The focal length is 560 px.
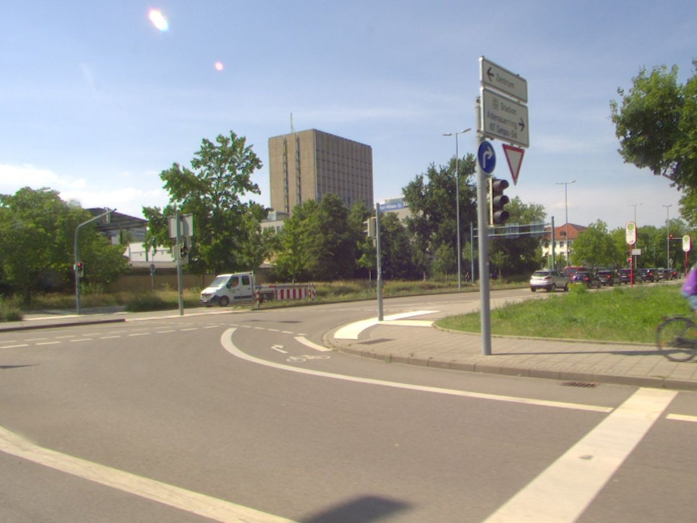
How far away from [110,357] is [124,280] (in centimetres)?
4951

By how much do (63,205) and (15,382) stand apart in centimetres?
3491

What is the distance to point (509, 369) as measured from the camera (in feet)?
29.3

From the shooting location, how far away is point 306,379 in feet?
30.2

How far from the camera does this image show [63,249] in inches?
1565

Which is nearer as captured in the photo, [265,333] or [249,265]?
[265,333]

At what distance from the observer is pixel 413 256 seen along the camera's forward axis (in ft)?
254

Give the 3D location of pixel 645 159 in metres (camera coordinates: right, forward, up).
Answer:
(12.74, 22.91, 4.22)

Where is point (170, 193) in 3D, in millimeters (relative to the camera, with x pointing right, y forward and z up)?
(-17039, 57581, 6333)

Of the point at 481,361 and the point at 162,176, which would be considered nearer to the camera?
the point at 481,361

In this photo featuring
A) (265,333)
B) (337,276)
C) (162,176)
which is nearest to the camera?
(265,333)

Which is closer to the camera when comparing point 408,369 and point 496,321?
point 408,369

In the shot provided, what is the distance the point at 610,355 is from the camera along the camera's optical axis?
951 centimetres

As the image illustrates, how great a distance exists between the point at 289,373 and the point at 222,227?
140 ft

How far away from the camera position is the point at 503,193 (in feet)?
33.0

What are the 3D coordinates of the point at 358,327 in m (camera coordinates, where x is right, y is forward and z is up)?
(0.33, 16.32, -1.83)

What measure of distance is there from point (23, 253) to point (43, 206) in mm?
3396

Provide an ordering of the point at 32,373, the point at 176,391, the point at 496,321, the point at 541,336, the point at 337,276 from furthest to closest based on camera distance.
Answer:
the point at 337,276
the point at 496,321
the point at 541,336
the point at 32,373
the point at 176,391

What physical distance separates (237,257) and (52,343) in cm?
3616

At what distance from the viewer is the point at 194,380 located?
9.33 m

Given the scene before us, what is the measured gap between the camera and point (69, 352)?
13071 millimetres

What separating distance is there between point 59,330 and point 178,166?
114 feet

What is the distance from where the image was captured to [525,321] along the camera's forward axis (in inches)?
551
